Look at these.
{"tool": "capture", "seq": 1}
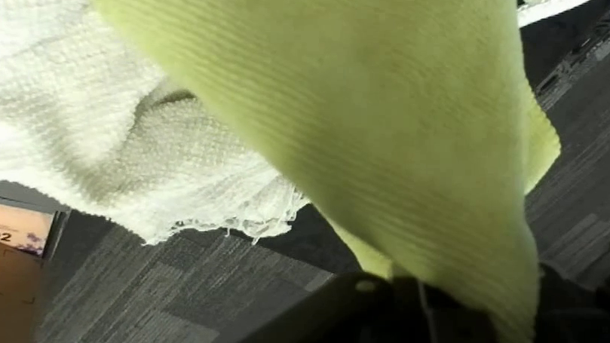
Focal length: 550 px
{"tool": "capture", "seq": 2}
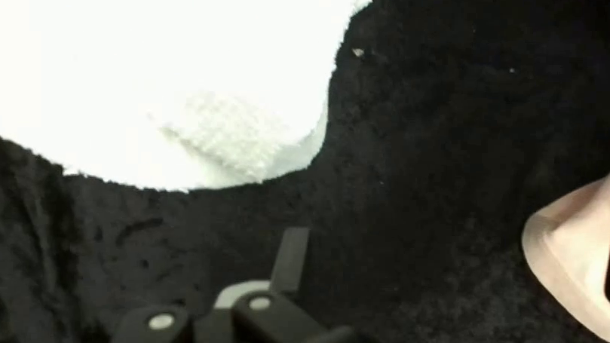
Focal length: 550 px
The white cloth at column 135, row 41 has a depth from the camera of 19.8cm.
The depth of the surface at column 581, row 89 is 26.3cm.
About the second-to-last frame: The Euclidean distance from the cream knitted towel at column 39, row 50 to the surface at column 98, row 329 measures 168.0cm.
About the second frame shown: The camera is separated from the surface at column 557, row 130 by 26.5cm.
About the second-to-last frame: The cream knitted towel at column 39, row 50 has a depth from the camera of 25.6cm.
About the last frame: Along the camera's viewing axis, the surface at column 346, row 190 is 26.8cm out.
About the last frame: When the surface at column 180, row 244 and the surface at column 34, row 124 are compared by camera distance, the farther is the surface at column 180, row 244.
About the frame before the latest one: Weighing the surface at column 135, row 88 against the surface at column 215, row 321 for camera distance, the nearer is the surface at column 135, row 88.
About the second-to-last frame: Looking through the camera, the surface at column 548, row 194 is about 175.2cm away.
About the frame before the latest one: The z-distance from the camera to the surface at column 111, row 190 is 30.3cm.
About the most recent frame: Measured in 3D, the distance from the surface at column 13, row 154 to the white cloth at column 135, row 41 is 9.9cm.
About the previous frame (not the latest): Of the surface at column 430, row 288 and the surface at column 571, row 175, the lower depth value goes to the surface at column 430, row 288.
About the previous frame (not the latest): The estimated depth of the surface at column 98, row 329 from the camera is 176.4cm.
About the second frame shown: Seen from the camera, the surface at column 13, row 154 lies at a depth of 25.8cm.
